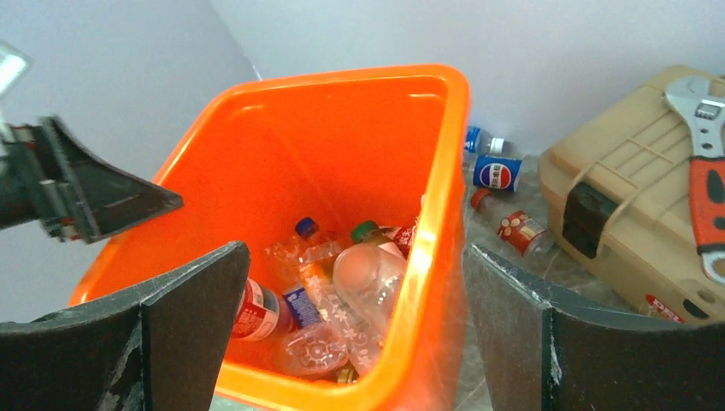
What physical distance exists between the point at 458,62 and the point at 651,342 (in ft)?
2.151

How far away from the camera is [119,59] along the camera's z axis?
2.219 feet

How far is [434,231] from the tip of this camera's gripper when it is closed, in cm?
10.1

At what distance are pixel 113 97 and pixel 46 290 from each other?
0.364 m

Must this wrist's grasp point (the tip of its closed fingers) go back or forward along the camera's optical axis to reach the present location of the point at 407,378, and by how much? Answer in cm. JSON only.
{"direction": "forward", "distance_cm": 4.8}

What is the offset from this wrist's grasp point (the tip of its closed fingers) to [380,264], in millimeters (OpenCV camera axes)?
(18, 51, 281)

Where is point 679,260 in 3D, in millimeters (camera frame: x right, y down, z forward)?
(300, 55, 355)

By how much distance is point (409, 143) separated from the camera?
41.3cm

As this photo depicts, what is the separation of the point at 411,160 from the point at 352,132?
7.6cm

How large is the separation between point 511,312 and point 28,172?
13.66 inches

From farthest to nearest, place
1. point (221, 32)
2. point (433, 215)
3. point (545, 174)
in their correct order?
point (221, 32), point (545, 174), point (433, 215)

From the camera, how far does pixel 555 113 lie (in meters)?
0.628

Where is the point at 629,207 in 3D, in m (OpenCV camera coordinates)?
(0.272, 0.004, 0.383)

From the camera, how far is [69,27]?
60.7 centimetres

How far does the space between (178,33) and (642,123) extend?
2.709 ft

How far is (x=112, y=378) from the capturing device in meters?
0.071

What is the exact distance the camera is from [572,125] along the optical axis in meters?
0.629

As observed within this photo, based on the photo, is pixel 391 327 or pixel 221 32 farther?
pixel 221 32

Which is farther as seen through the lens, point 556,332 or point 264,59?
point 264,59

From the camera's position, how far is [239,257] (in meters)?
0.140

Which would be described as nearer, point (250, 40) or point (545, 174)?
point (545, 174)

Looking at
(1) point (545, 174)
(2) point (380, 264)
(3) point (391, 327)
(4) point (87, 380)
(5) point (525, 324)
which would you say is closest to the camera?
(4) point (87, 380)

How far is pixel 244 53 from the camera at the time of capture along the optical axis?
0.896 meters

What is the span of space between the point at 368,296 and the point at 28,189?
31.5 cm

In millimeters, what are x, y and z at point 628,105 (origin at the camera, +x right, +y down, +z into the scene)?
(317, -120, 449)

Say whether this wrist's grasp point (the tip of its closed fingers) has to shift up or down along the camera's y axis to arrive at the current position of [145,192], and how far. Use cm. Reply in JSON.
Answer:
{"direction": "up", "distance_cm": 2.9}

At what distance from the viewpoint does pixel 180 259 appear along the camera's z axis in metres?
0.386
